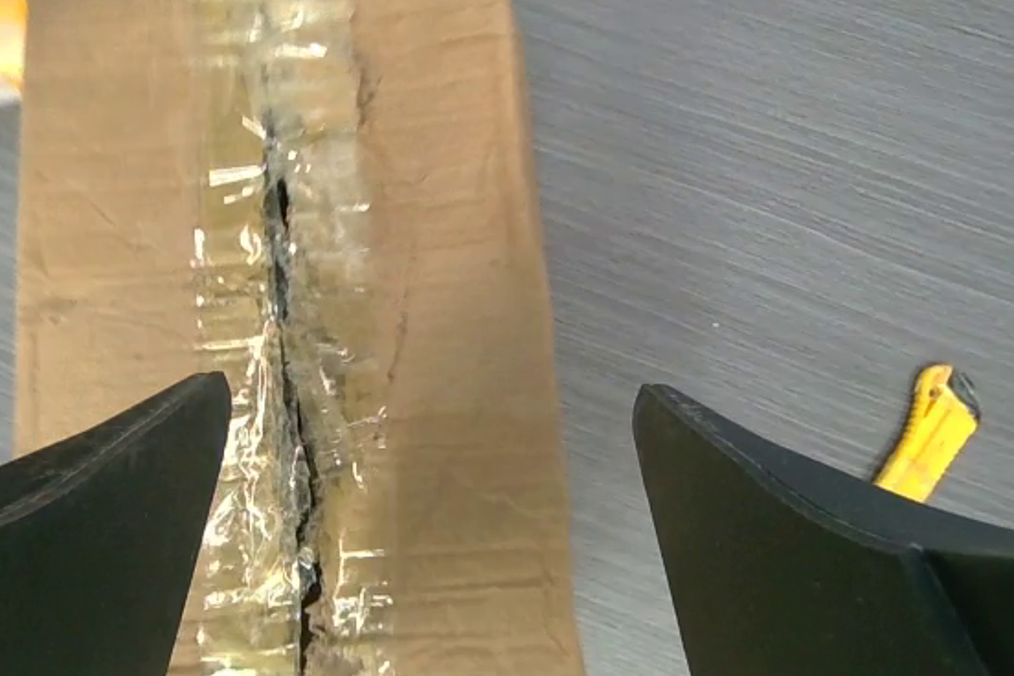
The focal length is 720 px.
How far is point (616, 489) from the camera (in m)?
0.36
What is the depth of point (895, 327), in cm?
36.7
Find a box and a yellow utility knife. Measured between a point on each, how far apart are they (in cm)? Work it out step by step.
Box: pixel (280, 195), depth ≈ 20.9 cm
Yellow utility knife: pixel (945, 410), depth ≈ 35.1 cm
Gap in the image plane ≈ 30.7 cm
Depth gap = 35.1 - 20.9 = 14.2 cm
Total distance = sqrt(gap in the image plane^2 + depth gap^2) = sqrt(30.7^2 + 14.2^2) = 33.8 cm
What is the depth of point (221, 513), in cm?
19.5
